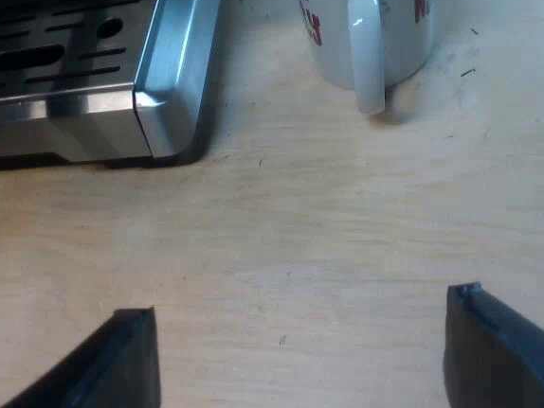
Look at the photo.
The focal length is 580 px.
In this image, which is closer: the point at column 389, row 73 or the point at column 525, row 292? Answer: The point at column 525, row 292 is closer.
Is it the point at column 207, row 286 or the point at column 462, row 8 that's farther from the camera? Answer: That would be the point at column 462, row 8.
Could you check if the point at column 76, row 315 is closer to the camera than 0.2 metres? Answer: no
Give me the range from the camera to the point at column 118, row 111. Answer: I'd estimate 0.343 metres.
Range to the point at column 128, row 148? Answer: That's 0.367 metres.
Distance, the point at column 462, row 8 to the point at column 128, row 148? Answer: Just about 0.244 metres.
